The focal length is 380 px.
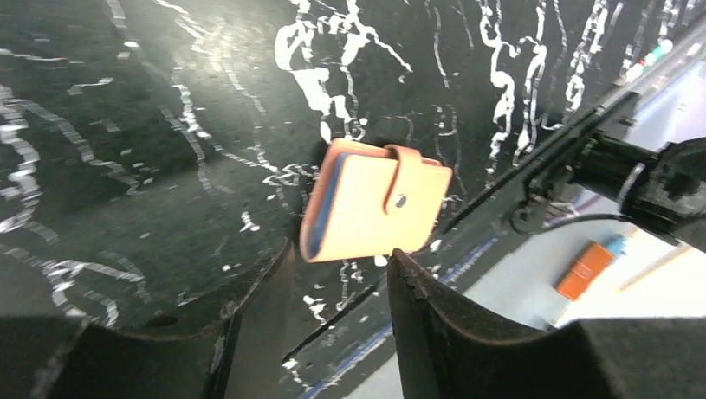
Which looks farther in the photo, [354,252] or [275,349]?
[354,252]

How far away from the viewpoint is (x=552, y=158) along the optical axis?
40.6cm

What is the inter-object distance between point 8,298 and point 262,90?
0.146m

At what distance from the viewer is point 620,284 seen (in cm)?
240.3

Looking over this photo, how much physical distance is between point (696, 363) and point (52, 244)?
0.205m

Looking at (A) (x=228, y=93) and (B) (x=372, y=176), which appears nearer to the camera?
(A) (x=228, y=93)

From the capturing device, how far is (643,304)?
7.510ft

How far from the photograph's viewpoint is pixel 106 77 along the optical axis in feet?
0.469

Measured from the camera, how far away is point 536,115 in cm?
34.8

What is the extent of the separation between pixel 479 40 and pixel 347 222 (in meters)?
0.153

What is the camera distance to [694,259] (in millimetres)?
2406

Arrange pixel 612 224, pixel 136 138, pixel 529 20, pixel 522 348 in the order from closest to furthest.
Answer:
pixel 522 348 < pixel 136 138 < pixel 529 20 < pixel 612 224

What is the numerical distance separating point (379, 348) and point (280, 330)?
292 mm

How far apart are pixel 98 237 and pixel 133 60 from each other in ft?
0.271

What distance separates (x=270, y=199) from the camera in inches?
8.50

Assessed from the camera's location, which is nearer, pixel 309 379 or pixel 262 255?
pixel 262 255

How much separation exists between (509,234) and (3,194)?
0.437m

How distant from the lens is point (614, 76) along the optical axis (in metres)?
0.404

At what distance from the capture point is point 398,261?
0.123 meters

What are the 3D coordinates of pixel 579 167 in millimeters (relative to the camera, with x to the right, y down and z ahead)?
(254, -36, 422)

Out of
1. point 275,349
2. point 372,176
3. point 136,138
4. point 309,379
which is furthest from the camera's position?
point 309,379

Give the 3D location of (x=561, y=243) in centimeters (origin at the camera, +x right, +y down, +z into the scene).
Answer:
(31.5, 6.7, 56.7)

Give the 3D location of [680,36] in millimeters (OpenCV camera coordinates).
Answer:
(389, -193, 453)
